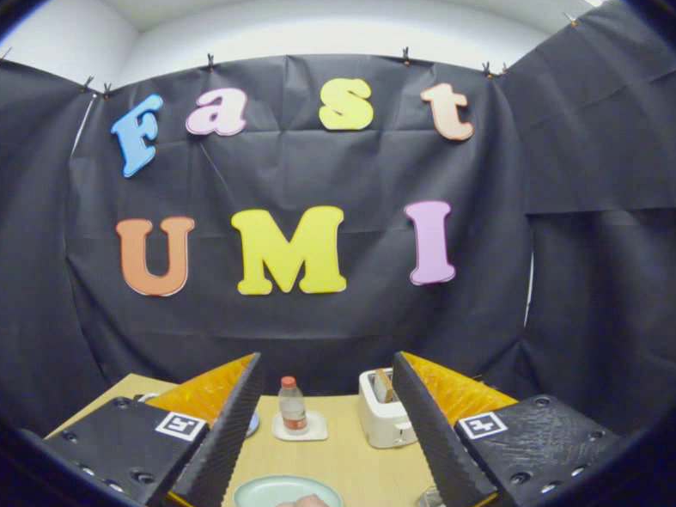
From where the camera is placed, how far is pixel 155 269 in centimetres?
78.4

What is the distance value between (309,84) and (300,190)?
46.6 centimetres

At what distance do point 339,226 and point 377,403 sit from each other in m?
0.576

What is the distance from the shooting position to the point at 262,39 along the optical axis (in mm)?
780

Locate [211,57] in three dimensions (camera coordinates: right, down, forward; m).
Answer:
(-0.510, -0.903, 0.744)

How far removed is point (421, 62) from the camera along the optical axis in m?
0.835

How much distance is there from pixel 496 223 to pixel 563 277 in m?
0.336

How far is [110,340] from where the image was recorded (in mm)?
748

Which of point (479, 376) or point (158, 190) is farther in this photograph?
point (479, 376)

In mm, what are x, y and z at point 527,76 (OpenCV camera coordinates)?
(756, -772, 649)

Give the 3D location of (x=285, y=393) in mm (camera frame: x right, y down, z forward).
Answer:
(-111, 353, 523)

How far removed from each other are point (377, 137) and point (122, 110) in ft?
3.525

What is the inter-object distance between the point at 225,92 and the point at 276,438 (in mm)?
1253

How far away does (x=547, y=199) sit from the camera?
744 mm

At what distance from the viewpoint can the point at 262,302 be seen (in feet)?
2.710

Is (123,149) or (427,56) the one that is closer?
(123,149)

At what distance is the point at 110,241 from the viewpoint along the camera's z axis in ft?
2.489

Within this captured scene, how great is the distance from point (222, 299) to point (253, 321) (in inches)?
4.99

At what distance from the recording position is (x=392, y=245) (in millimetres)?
852

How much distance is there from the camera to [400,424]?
0.447m
